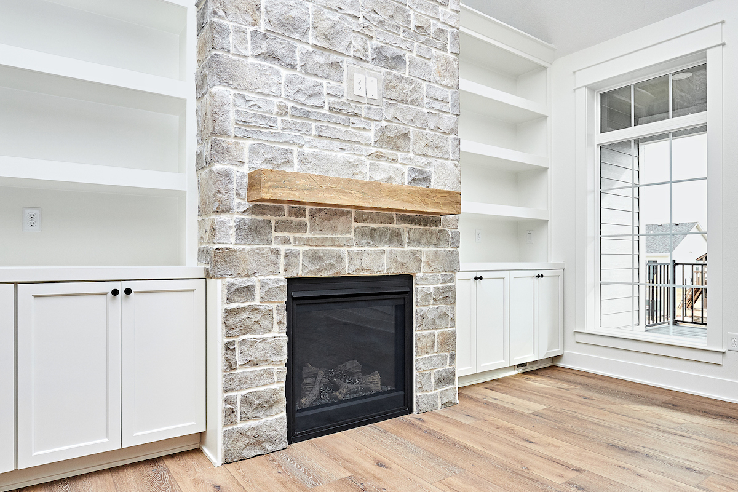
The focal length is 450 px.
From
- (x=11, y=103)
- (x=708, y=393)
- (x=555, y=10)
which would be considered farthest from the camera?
(x=555, y=10)

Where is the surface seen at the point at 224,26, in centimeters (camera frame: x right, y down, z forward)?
(-66, -100, 206)

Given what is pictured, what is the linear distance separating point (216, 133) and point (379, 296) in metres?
1.22

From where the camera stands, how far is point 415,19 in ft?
8.97

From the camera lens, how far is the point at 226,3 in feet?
6.77

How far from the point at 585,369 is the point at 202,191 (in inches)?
130

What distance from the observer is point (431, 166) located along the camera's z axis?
2.80 m

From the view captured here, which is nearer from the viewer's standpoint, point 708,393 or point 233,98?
point 233,98

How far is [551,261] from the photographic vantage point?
4012mm

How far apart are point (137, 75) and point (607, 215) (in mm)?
3583

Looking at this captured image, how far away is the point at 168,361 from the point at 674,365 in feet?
10.9

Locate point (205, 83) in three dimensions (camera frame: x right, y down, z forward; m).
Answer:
(-0.77, -0.76, 2.12)

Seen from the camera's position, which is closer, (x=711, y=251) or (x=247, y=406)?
(x=247, y=406)

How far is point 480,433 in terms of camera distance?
238 cm

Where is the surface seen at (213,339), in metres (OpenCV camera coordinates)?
(-0.72, 0.44, 2.10)

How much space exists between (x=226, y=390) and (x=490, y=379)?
2.14m

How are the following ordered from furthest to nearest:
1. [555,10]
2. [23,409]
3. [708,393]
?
[555,10] → [708,393] → [23,409]

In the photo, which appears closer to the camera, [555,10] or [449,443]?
[449,443]

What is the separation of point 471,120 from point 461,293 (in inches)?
64.1

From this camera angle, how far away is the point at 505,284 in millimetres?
3434

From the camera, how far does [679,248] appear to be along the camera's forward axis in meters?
3.39

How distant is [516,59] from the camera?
12.7 ft

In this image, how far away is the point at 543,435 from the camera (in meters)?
2.36
